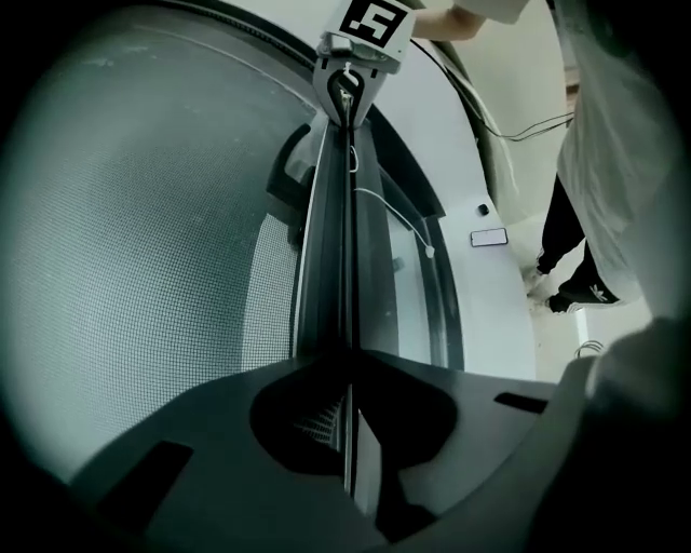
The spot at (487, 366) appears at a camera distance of 48.8 centimetres.
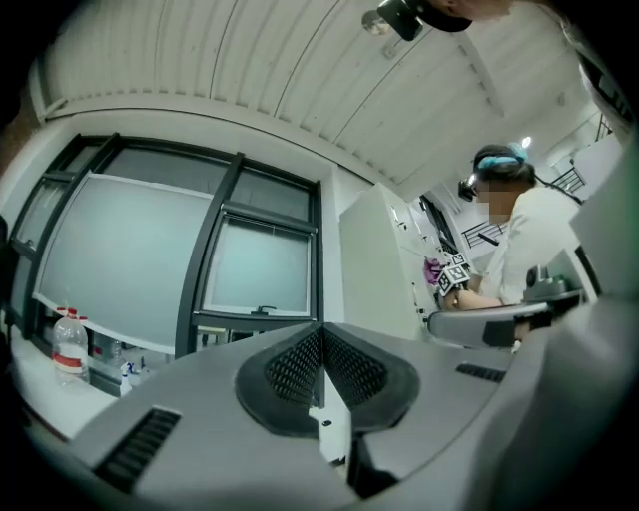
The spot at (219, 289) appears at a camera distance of 90.1 centimetres.
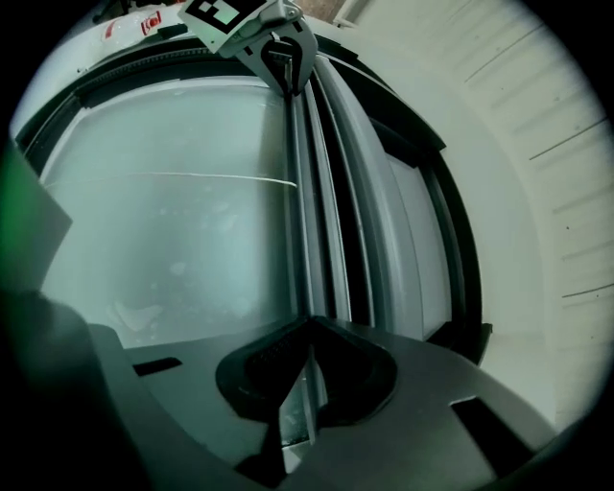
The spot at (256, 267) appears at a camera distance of 16.4 centimetres.
